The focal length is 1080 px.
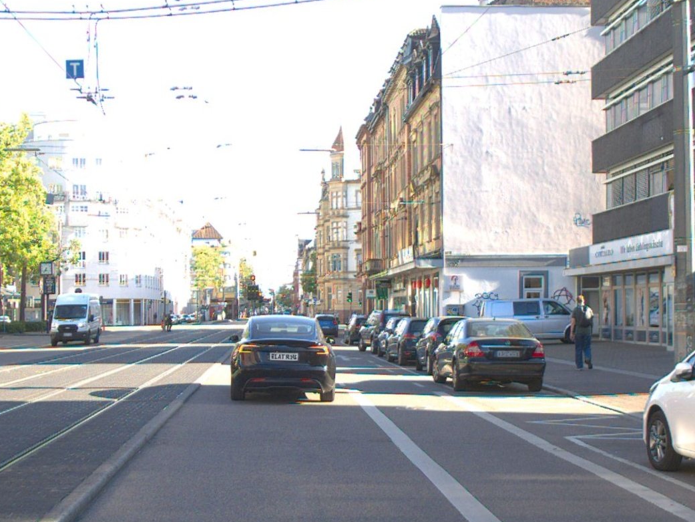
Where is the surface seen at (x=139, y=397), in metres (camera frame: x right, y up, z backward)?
(-3.50, -2.18, -17.89)

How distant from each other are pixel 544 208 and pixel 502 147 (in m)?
3.53

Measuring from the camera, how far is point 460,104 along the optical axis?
53.6 m

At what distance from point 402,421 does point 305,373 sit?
2.79m

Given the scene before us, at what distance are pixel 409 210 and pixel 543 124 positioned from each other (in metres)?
13.6

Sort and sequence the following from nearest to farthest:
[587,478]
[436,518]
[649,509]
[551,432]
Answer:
[436,518] → [649,509] → [587,478] → [551,432]

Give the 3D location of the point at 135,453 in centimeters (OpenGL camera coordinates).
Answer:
(-222, -193, -1118)

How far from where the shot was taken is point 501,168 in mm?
53665

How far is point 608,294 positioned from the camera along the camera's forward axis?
47280 millimetres

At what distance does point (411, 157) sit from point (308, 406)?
4913 centimetres

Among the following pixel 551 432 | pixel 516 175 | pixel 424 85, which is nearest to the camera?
pixel 551 432

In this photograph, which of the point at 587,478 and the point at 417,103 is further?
the point at 417,103

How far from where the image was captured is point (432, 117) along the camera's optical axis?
184 ft

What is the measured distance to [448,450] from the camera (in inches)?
476

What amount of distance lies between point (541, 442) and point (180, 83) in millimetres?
10674

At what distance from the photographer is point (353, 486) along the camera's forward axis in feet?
31.2

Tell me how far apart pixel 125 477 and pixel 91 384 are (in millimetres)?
12213

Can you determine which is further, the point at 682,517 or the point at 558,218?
the point at 558,218

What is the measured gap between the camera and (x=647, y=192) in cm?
4137

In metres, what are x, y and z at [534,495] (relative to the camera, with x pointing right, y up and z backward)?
(1.57, -1.87, -9.03)

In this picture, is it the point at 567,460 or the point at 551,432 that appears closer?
the point at 567,460

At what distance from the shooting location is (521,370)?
70.7ft

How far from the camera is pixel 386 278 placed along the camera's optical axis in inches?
2960
